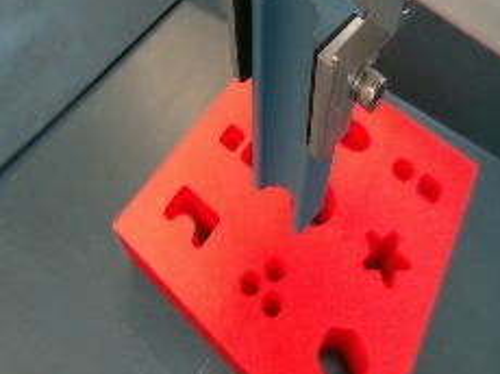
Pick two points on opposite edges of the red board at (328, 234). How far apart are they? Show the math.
Physical span ≈ 23.6 cm
Edges: (226, 358), (419, 126)
Span in pixels = √((419 - 226)² + (358 - 126)²) = 302 px
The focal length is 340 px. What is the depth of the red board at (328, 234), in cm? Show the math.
Depth = focal length · physical span / span in pixels = 340 · 23.6 / 302 = 26.6 cm
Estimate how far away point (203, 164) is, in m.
0.30
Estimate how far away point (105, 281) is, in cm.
30.2
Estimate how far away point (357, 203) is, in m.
0.29
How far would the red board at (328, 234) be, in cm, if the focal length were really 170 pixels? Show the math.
Depth = focal length · physical span / span in pixels = 170 · 23.6 / 302 = 13.3 cm
